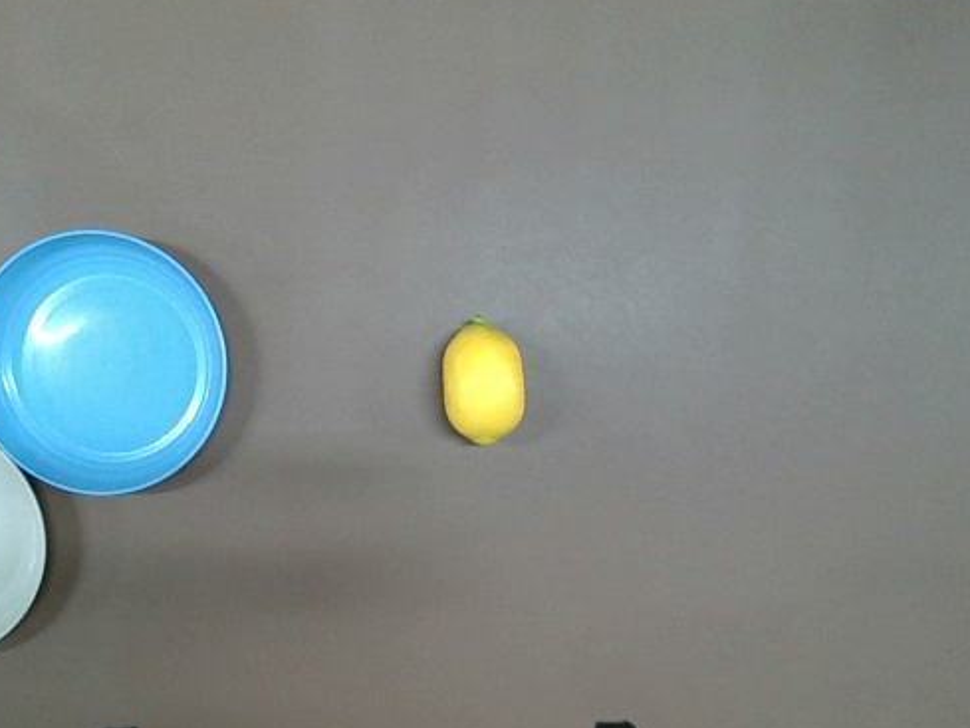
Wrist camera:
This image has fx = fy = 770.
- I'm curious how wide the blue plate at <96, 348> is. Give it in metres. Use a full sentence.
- The real width of the blue plate at <96, 348> is roughly 0.195m.
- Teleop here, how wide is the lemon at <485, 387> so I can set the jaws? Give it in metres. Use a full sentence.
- The lemon at <485, 387> is roughly 0.056m across.
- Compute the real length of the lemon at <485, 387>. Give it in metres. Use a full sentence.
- The overall length of the lemon at <485, 387> works out to 0.088m.
